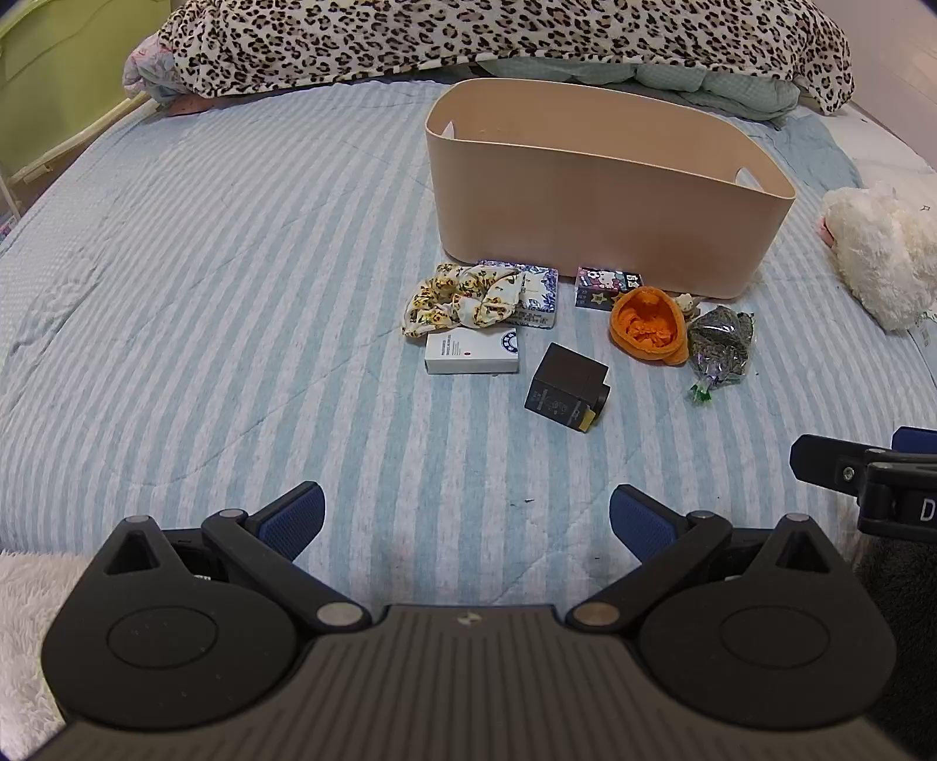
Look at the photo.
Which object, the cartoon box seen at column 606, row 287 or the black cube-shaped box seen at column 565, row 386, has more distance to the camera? cartoon box
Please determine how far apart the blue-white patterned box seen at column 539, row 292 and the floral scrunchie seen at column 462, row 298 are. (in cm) 5.7
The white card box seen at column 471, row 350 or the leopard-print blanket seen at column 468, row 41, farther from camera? leopard-print blanket
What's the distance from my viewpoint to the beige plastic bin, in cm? 28.2
